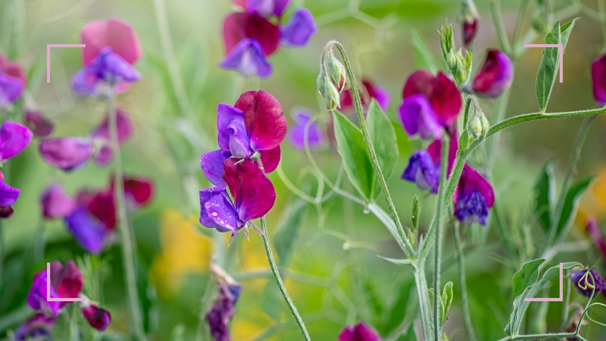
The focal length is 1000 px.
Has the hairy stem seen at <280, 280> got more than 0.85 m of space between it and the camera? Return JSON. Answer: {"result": false}
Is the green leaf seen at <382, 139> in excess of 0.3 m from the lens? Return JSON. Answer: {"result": true}
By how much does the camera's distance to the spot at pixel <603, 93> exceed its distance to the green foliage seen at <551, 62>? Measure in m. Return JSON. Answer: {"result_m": 0.089}
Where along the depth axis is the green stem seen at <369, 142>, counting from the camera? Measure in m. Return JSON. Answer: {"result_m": 0.460}
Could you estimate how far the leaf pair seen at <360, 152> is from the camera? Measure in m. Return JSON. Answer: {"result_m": 0.532}
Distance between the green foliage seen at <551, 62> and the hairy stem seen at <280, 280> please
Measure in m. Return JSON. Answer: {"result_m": 0.165}
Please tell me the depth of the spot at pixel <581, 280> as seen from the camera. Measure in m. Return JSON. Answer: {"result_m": 0.527}
